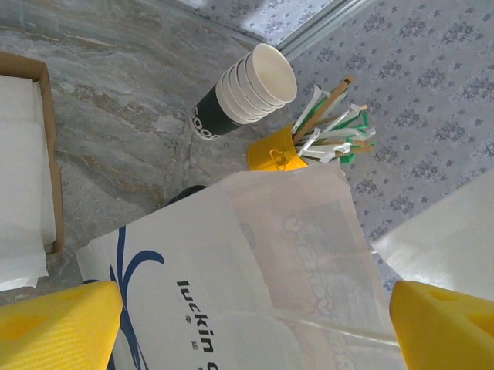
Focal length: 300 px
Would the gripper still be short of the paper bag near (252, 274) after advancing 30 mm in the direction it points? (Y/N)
Y

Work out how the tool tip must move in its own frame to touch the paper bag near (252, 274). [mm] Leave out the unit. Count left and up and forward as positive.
(1, -31, 46)

